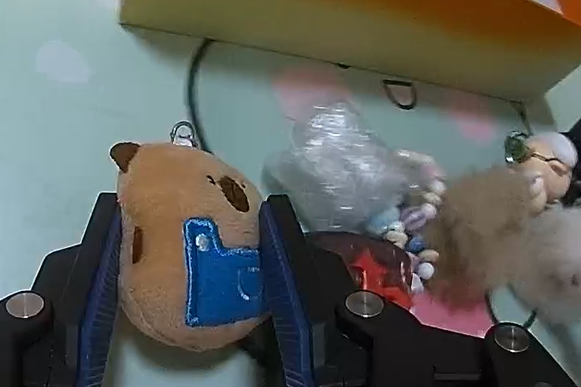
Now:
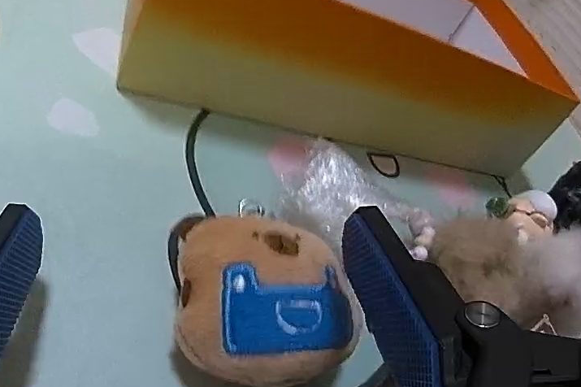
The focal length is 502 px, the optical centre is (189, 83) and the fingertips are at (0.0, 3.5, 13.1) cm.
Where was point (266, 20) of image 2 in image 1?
out of view
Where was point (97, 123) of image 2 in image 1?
[88, 66]
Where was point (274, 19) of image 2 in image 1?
out of view
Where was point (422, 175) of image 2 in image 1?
[439, 105]
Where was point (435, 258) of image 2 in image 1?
[449, 225]
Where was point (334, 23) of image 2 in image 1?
out of view
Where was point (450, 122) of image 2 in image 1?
[473, 51]
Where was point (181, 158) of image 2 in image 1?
[181, 98]
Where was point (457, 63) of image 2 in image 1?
out of view
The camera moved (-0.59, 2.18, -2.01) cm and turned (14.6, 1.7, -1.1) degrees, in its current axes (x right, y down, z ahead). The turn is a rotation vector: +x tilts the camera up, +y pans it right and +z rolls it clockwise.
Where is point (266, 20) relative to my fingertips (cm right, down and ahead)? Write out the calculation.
In image 1: out of view, so can't triangulate
Depth by eye ≈ 19.3 cm
Right of the camera = (x - centre x) · depth / focal length = (266 - 189) · 19.3 / 502 = 3.0 cm
Down from the camera = (y - centre y) · depth / focal length = (20 - 83) · 19.3 / 502 = -2.4 cm
Offset = (right, down, depth) - fingertips = (3.0, -2.4, 19.3) - (0.0, 3.5, 13.1) = (3.0, -5.9, 6.2) cm
Between the fingers? no
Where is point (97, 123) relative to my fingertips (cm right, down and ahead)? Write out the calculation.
In image 1: (88, 66)
Lens distortion: small
Corrected for the turn = (88, 66) rotated by (-14.6, -1.7, 1.1) degrees = (69, 194)
Disparity in y = 194 - 123 = 71 px
Pixels from centre = 194 - 83 = 111 px
Depth = (focal length · move down - pixels from centre · move ahead) / disparity = (502 · 2.18 - 111 · (-2.01)) / 71 = (1094.36 - (-223.11)) / 71 = 1317.47 / 71 = 18.6 cm
Right of the camera = (x - centre x) · depth / focal length = (97 - 189) · 18.6 / 502 = -3.4 cm
Down from the camera = (y - centre y) · depth / focal length = (123 - 83) · 18.6 / 502 = 1.5 cm
Offset = (right, down, depth) - fingertips = (-3.4, 1.5, 18.6) - (0.0, 3.5, 13.1) = (-3.4, -2.0, 5.5) cm
Between the fingers? no
